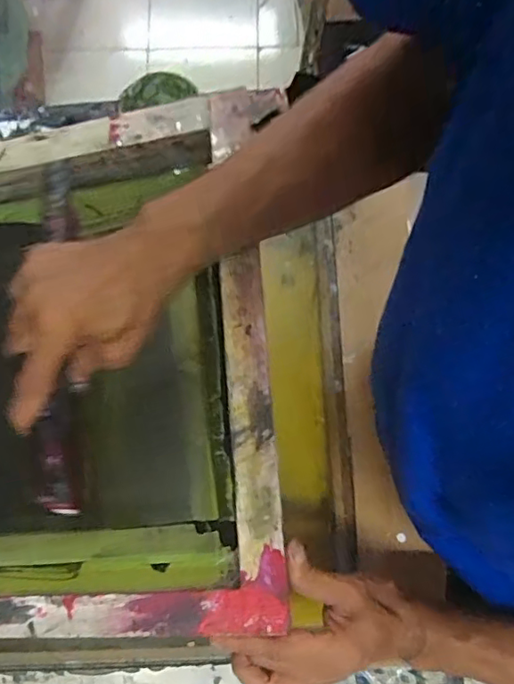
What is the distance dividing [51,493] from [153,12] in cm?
178.6

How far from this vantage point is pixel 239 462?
379mm

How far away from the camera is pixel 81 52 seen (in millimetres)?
1702

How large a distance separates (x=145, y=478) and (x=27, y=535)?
10.9 cm

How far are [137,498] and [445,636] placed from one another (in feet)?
0.777

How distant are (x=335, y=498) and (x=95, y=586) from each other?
0.794 ft

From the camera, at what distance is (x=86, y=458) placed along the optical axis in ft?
1.339

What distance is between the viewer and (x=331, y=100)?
0.406 meters

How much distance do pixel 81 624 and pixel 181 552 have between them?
0.293 feet

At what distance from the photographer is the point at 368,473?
1.712 ft

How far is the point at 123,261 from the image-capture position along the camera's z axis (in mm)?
359

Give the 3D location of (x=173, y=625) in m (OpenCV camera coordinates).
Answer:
(-0.056, 0.192, 0.337)

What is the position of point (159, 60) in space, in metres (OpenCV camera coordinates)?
(-0.315, -0.762, 1.857)

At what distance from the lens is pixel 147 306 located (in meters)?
0.361

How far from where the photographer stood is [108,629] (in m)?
0.337

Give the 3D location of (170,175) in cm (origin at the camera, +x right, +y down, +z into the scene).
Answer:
(-7.9, -12.6, 51.2)

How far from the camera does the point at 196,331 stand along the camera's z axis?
46.2cm
